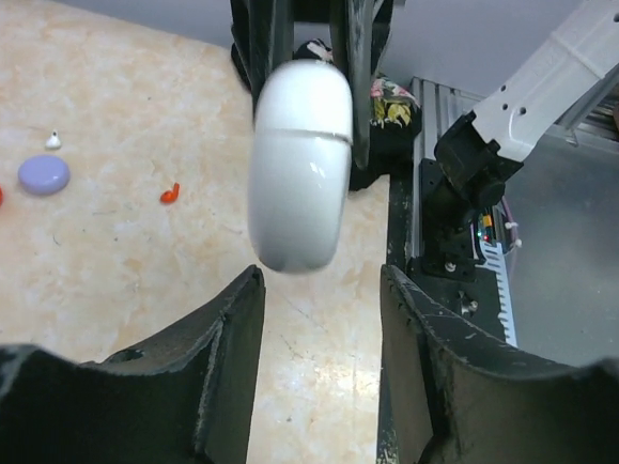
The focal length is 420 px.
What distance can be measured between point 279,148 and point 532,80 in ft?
1.306

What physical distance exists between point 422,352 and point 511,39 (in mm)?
735

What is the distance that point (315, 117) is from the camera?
0.262 ft

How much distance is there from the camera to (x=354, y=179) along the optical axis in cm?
54.4

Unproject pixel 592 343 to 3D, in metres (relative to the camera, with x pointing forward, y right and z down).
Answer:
(0.493, 0.342, 0.135)

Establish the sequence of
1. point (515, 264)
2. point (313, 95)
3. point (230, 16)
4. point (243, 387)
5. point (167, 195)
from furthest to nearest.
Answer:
point (230, 16)
point (515, 264)
point (167, 195)
point (243, 387)
point (313, 95)

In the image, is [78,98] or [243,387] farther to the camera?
[78,98]

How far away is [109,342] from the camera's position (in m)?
0.396

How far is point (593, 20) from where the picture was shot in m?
0.341

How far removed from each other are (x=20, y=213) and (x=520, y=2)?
2.402 feet

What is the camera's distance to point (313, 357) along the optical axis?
42.6 cm

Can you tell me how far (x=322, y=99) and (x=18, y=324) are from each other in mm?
424

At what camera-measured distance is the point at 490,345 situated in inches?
3.18

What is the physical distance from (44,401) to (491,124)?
454 mm

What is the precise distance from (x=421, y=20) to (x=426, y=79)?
110 millimetres

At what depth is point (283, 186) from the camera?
3.06 inches

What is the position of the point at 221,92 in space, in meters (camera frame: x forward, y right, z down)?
(0.627, -0.132, -0.210)

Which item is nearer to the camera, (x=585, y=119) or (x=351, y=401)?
(x=351, y=401)

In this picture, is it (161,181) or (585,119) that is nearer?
(161,181)

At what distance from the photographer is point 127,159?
521 millimetres

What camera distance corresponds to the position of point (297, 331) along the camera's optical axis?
438mm

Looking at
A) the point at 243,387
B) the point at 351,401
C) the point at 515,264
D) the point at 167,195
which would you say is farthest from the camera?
the point at 515,264

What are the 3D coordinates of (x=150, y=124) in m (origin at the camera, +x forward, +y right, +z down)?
(0.561, -0.214, -0.144)
